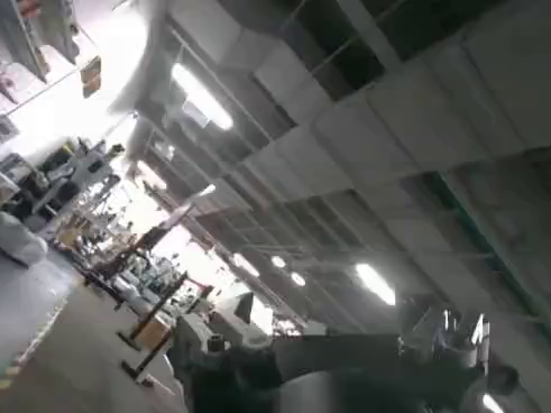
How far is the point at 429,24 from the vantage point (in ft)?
11.10

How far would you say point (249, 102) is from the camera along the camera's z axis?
6310 mm

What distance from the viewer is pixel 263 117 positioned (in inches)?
249.62

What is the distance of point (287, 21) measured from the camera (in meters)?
4.71

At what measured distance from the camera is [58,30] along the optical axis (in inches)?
140.20

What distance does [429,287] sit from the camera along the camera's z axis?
20.935ft
